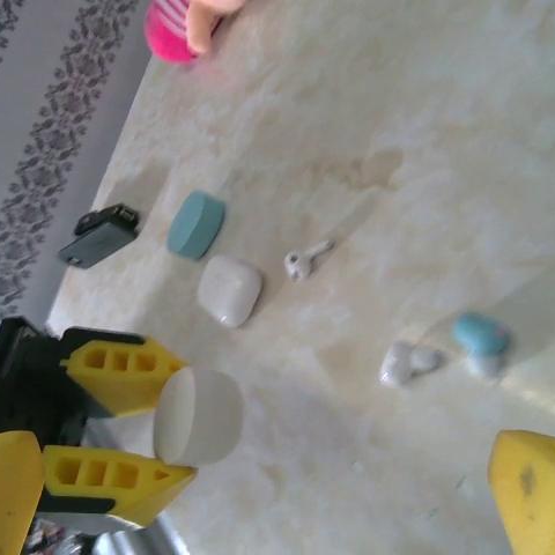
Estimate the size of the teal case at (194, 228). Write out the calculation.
Actual span ≈ 5.6 cm
Endpoints: (181, 256), (211, 196)
Span in pixels = √((211 - 181)² + (256 - 196)²) = 67 px
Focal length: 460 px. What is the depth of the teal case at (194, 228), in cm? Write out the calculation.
Depth = focal length × actual span / span in pixels = 460 × 5.6 / 67 = 38.4 cm
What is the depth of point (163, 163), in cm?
52.3
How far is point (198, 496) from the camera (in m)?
0.311
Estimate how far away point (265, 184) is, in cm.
35.7
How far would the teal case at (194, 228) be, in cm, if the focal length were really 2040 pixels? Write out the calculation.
Depth = focal length × actual span / span in pixels = 2040 × 5.6 / 67 = 170.5 cm
